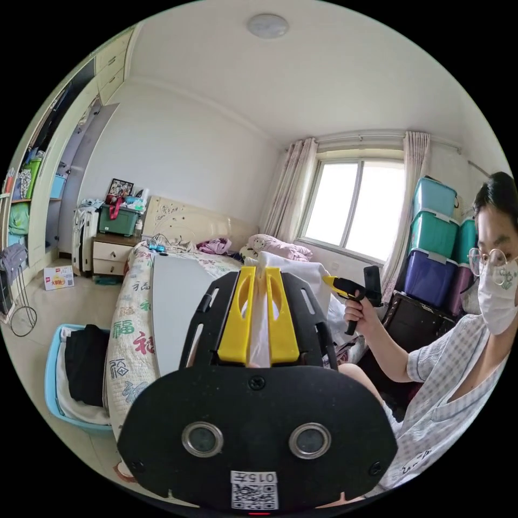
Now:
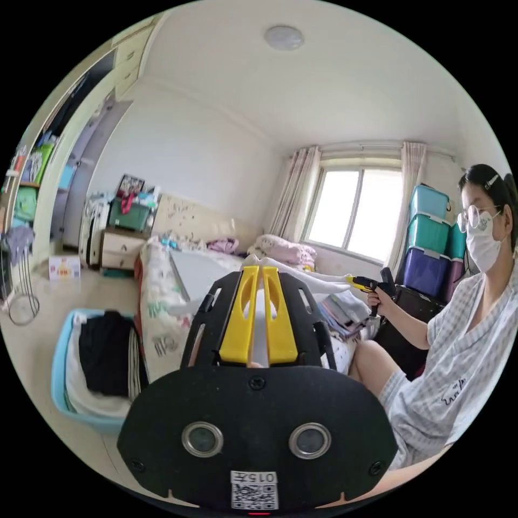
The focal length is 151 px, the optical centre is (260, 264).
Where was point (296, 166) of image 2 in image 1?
[291, 159]
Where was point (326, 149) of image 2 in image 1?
[323, 141]
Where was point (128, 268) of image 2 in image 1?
[119, 275]
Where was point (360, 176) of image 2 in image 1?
[360, 168]
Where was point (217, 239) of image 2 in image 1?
[209, 240]
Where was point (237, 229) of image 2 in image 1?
[232, 227]
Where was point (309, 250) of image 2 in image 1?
[302, 250]
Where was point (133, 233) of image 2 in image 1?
[122, 239]
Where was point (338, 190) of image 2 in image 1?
[336, 184]
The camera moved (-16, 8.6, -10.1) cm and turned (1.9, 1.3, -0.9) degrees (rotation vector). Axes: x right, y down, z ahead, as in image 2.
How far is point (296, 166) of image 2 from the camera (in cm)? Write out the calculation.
Match in image 1: (291, 159)
Lens distortion: too large to triangulate
Estimated depth ≈ 268.5 cm
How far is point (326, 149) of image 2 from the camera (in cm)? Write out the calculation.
Match in image 1: (323, 141)
Lens distortion: too large to triangulate
Estimated depth ≈ 232.4 cm
